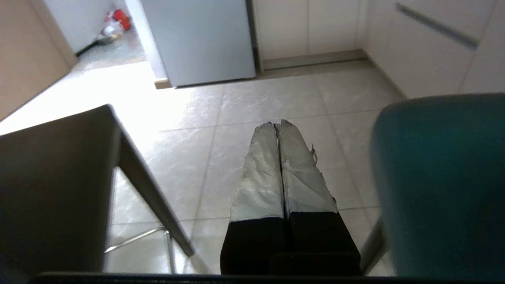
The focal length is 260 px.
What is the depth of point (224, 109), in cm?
155.0
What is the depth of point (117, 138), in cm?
45.0
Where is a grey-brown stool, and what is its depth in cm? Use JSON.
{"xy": [51, 189], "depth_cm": 32.0}
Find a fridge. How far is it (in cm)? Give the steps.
Position in the image: (201, 39)
Edges: (156, 44), (254, 32)
Apparent size = sqrt((254 - 156)^2 + (44 - 32)^2) = 99 px
Real size: about 66.2 cm
Distance from the camera = focal length * real size / apparent size = 260 * 66.2 / 99 = 173.9 cm
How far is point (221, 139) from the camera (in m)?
1.334
